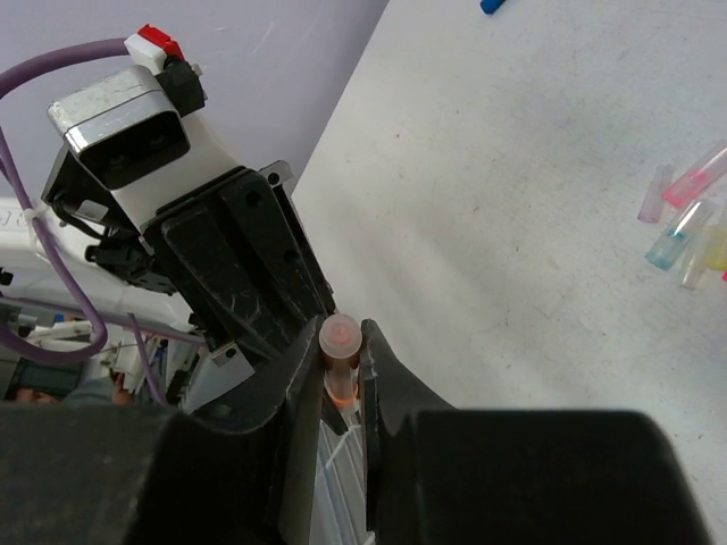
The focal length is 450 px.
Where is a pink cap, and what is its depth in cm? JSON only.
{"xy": [339, 337], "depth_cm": 12.0}
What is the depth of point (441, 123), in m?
0.47
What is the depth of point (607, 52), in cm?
32.0
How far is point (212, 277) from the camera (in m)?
0.20
